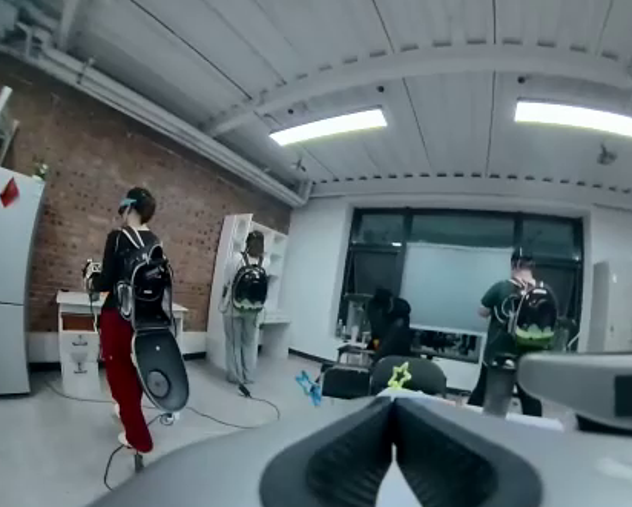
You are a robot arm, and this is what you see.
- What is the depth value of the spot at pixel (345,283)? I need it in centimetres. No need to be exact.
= 373
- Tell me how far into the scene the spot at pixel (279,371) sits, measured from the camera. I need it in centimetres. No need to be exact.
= 286
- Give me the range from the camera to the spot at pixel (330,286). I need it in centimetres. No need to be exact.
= 349
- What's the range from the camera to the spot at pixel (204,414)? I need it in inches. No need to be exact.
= 66
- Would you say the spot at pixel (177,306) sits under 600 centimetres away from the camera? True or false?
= True.
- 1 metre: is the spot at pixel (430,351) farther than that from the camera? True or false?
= True.
